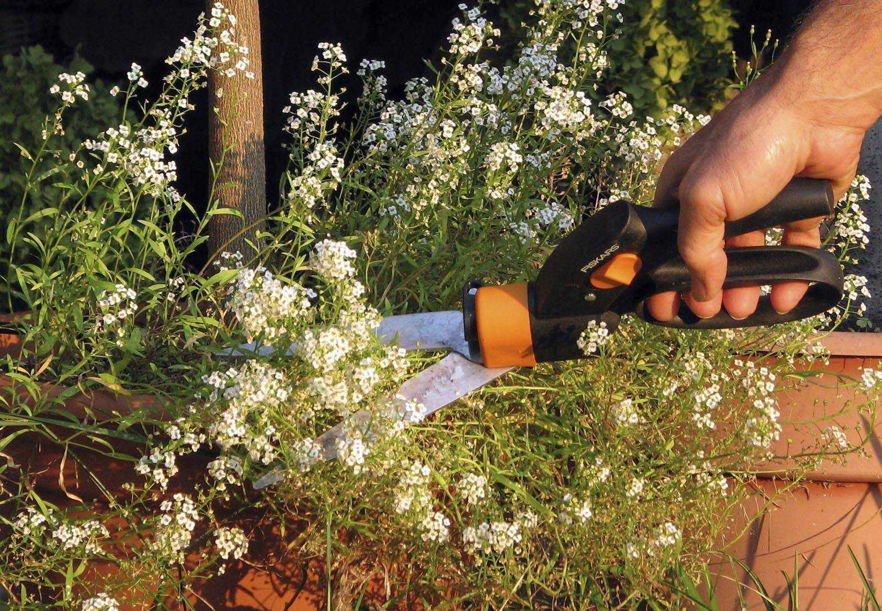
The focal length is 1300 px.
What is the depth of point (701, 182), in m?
0.654
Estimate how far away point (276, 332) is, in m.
0.689
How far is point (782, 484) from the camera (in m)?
0.806
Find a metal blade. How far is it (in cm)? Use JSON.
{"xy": [418, 389], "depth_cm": 72.0}
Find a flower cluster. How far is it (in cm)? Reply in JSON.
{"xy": [60, 532], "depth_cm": 67.7}
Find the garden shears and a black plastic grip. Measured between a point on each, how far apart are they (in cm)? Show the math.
Garden shears: at (599, 297), depth ≈ 70.2 cm
Black plastic grip: at (754, 274), depth ≈ 69.0 cm
Gap across the image ≈ 8.2 cm
Depth gap = 70.2 - 69.0 = 1.2 cm
Straight-line distance = √(gap across the image² + depth gap²) = √(8.2² + 1.2²) = 8.3 cm
